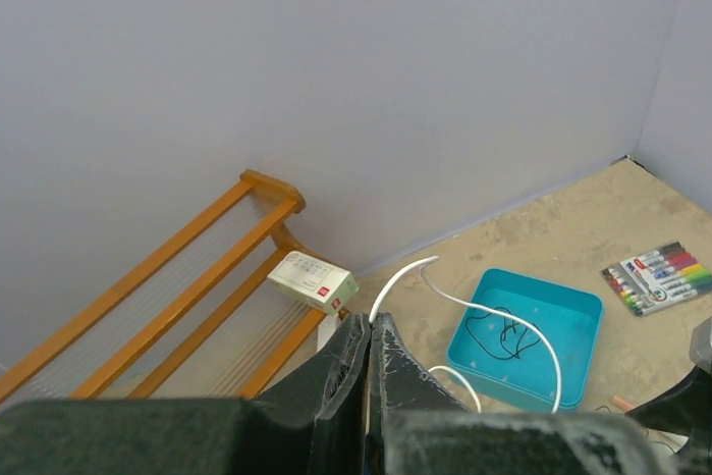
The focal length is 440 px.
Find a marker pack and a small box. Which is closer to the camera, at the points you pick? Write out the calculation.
Marker pack: pixel (656, 279), depth ≈ 69.1 cm
Small box: pixel (317, 282), depth ≈ 56.4 cm
Comparison: 56.4 < 69.1
Closer to the camera: small box
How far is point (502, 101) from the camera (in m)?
0.691
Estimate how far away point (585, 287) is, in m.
0.718
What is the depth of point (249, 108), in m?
0.538
